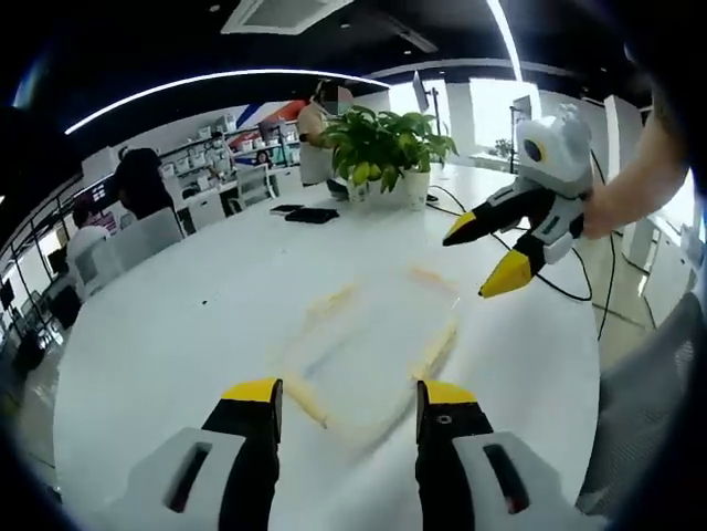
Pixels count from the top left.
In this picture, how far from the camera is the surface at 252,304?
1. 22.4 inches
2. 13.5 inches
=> 2.
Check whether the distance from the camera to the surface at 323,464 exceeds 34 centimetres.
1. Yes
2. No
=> 2.
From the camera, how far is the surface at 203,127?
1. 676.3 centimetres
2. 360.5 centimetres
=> 2.
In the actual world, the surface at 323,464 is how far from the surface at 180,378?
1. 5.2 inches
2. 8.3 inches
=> 2.
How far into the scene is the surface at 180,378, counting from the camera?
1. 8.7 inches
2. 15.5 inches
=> 1.
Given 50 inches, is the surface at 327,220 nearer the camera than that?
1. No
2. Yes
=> 2.
